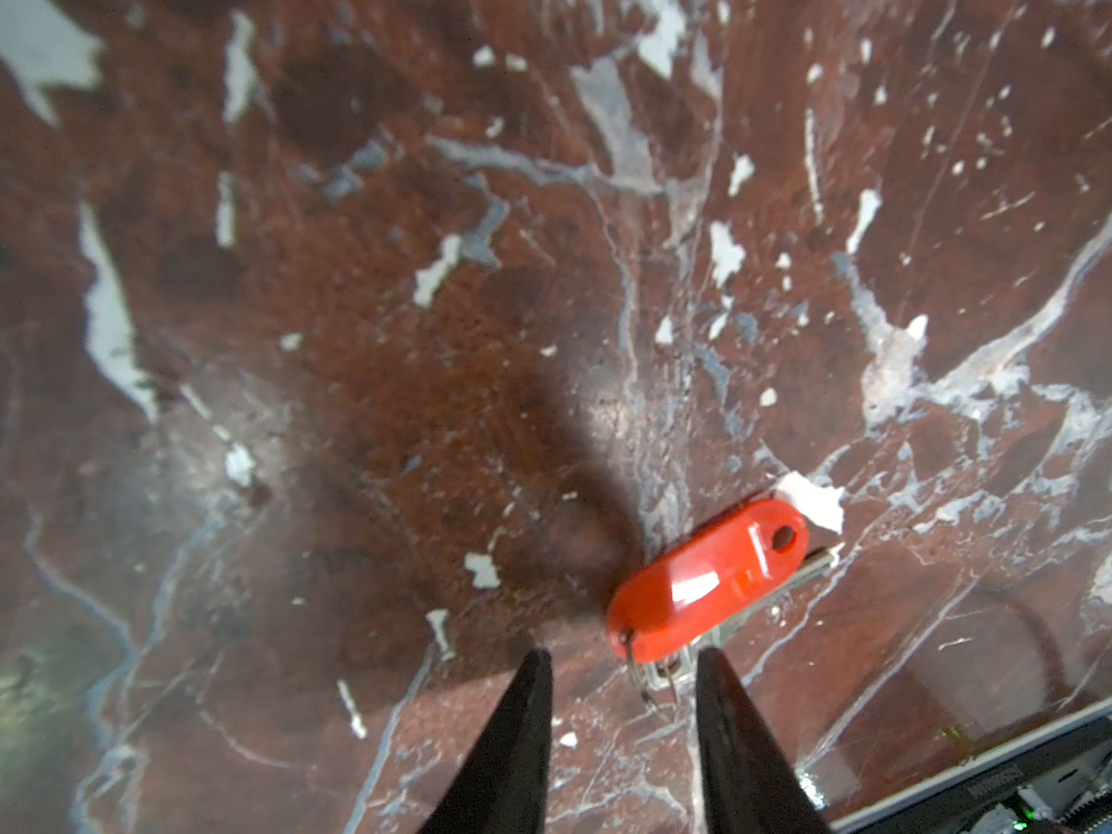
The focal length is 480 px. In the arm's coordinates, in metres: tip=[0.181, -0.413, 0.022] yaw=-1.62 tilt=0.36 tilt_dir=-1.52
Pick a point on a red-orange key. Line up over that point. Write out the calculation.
Red-orange key: at (710, 577)
Going straight down, the gripper lands at: (602, 635)
Offset right in the image: about 0.024 m
Offset up in the image: about 0.009 m
Image right, in the arm's axes = (cos(yaw), sin(yaw)) = (cos(-1.62), sin(-1.62)) = (-0.049, -0.999)
Image up, in the arm's axes = (-sin(yaw), cos(yaw)) = (0.999, -0.049)
Move = offset right * image right + offset up * image up = 0.024 * (-0.049, -0.999) + 0.009 * (0.999, -0.049) = (0.008, -0.024) m
New position = tip + move = (0.181, -0.413) + (0.008, -0.024) = (0.189, -0.437) m
Distance to move = sqrt(0.008^2 + (-0.024)^2) = 0.025 m
Already lined up (within 0.02 m)? 0.025 >= 0.02, so no
